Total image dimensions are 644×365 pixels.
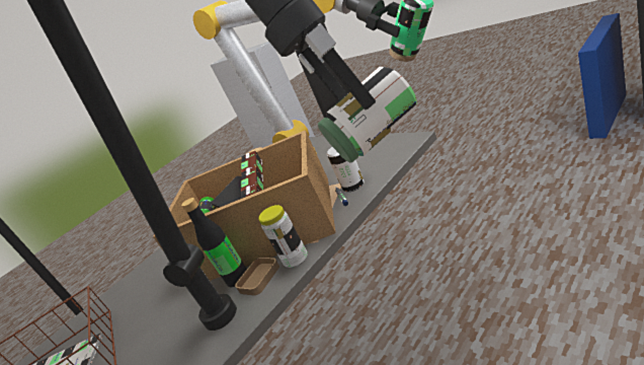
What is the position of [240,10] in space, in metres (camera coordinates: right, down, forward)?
(-0.235, -0.493, 1.177)

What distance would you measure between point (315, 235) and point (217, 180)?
404 millimetres

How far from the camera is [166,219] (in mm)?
756

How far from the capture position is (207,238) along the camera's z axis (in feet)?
2.983

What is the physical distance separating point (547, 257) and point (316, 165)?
118.4 cm

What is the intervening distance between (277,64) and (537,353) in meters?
2.023

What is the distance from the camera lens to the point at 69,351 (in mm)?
1000

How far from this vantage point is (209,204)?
113.2 centimetres

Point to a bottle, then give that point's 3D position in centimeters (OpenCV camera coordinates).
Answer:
[215,244], at (-23.9, 13.9, 91.8)

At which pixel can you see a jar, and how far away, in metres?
(283,236), 0.897 metres

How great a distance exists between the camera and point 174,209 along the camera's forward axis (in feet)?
3.579

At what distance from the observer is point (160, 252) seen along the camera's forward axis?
1.288 m

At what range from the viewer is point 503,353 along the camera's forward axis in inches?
57.34

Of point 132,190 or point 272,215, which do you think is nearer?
point 132,190

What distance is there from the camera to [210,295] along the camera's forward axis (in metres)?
0.844

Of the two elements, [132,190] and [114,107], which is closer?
[114,107]

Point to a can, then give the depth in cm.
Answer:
(345, 171), 109.7 cm

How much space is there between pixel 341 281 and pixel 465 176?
984mm

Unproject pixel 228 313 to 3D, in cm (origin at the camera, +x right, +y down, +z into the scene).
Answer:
(-19.6, 27.4, 85.9)
